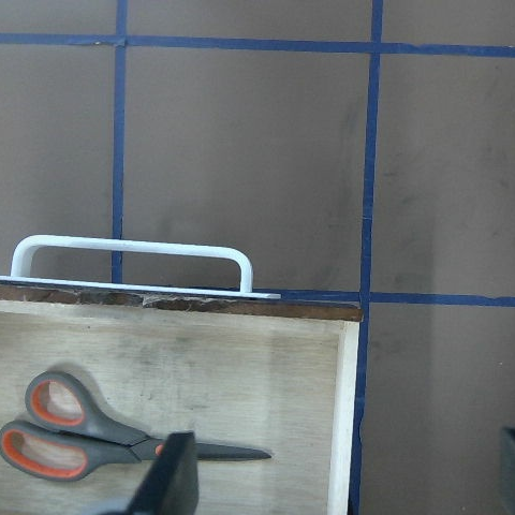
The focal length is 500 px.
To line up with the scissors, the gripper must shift left.
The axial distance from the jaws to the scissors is 20.0cm.
